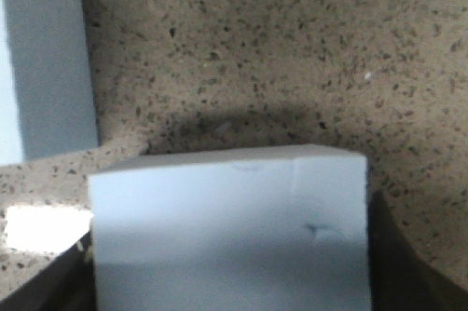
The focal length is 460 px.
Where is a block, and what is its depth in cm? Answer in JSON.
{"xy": [231, 251], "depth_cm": 10.0}
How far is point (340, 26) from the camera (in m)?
0.159
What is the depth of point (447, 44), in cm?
15.9
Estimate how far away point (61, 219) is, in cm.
15.9
